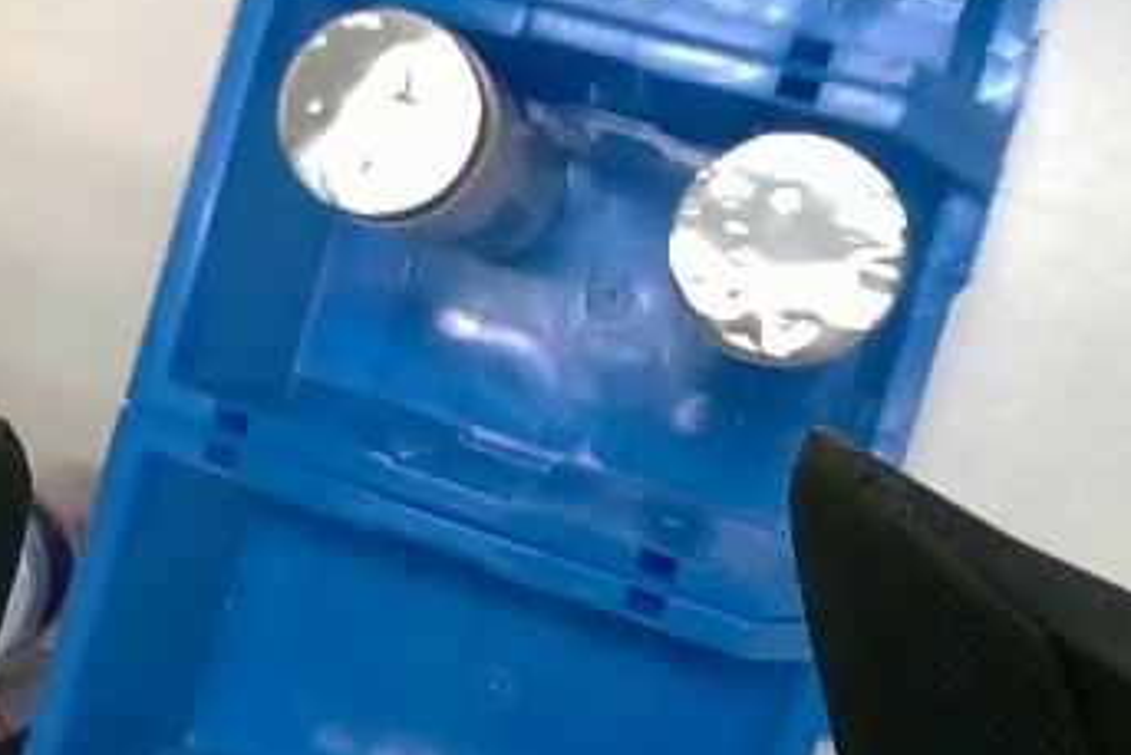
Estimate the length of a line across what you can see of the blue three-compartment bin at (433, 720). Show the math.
True size ~ 23.8 cm
Edge pixels: (200, 149), (927, 363)
Apparent size = sqrt((927 - 200)**2 + (363 - 149)**2) = 758 px
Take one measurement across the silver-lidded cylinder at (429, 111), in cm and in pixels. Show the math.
True size ~ 5.2 cm
Edge pixels: (398, 223), (452, 33)
Apparent size = sqrt((452 - 398)**2 + (223 - 33)**2) = 198 px
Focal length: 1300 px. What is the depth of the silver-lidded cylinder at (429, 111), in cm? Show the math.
Distance = focal length * true size / apparent size = 1300 * 5.2 / 198 = 34.1 cm
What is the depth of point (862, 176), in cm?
31.6
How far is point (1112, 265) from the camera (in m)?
0.45
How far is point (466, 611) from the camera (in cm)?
48.7
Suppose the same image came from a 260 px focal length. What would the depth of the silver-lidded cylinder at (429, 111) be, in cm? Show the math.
Distance = focal length * true size / apparent size = 260 * 5.2 / 198 = 6.8 cm
